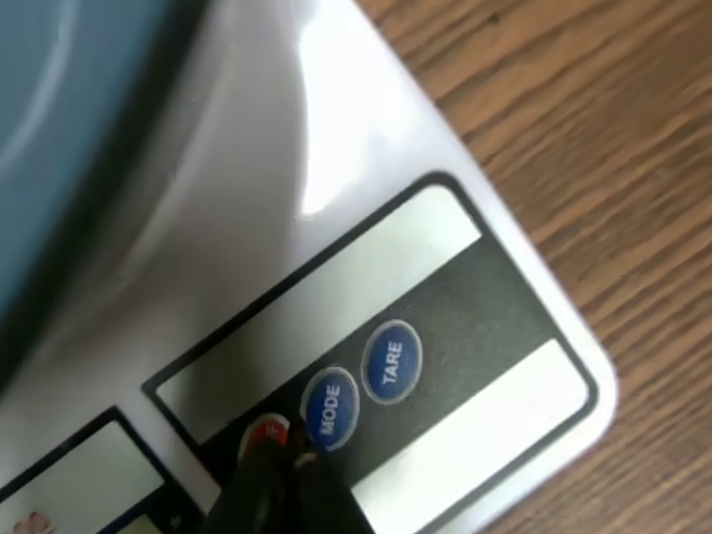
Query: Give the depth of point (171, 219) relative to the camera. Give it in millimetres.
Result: 105
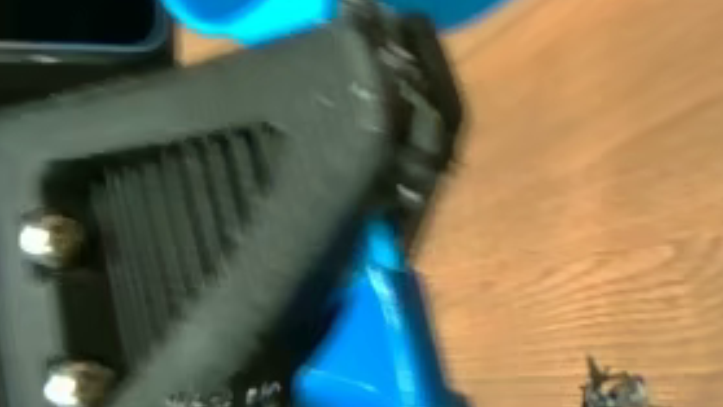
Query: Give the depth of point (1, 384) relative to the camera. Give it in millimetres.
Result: 134
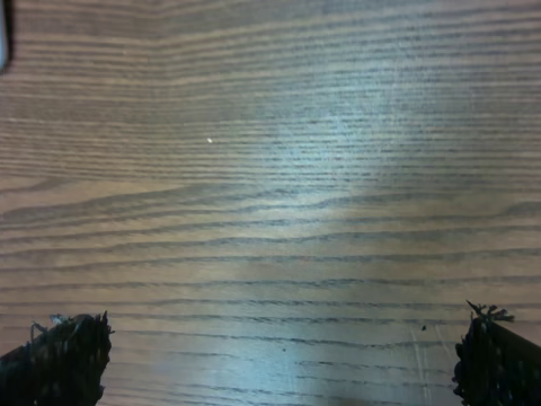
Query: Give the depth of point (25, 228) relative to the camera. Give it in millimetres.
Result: 205
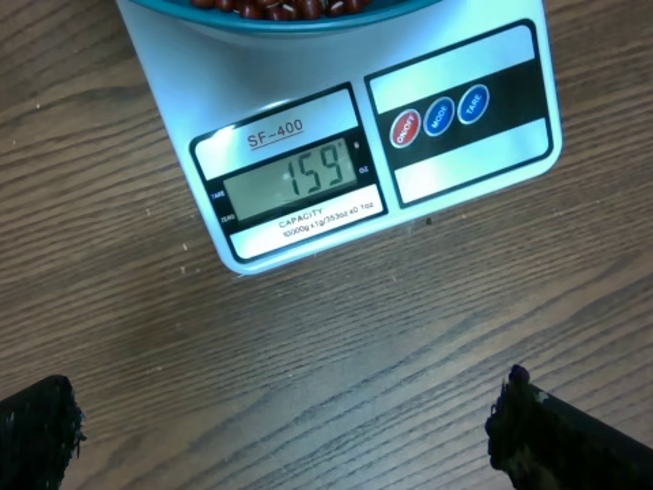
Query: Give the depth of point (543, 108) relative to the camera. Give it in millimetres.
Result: 185
